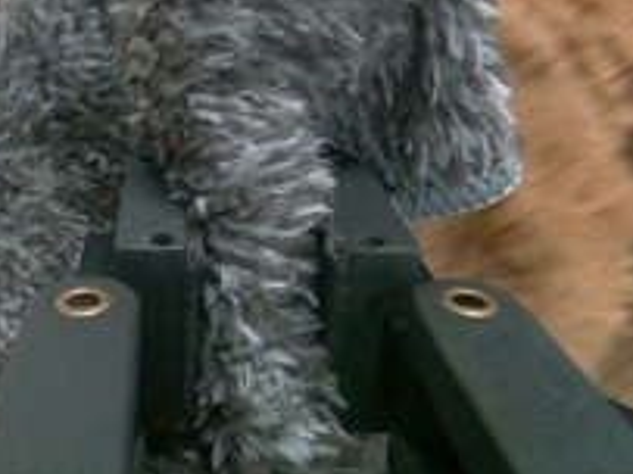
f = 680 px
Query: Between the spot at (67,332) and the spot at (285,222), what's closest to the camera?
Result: The spot at (67,332).
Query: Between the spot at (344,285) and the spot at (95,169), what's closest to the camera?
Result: The spot at (344,285).
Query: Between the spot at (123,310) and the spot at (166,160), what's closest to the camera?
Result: The spot at (123,310).
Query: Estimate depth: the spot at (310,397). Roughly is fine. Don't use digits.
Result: Nine centimetres.
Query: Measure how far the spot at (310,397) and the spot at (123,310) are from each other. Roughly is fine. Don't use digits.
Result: Three centimetres.
